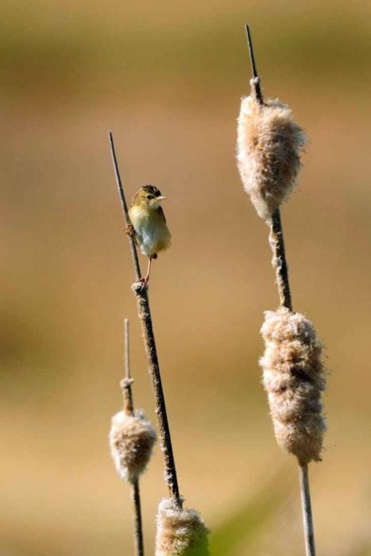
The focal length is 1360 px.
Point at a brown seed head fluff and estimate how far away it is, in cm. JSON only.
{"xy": [295, 383], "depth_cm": 123.4}
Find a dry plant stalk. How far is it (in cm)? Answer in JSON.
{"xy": [163, 424], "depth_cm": 118.0}
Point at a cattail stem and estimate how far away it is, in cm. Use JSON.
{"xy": [286, 303], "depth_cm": 122.0}
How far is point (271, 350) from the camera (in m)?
1.261
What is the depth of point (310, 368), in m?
1.245
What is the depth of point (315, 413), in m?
1.230
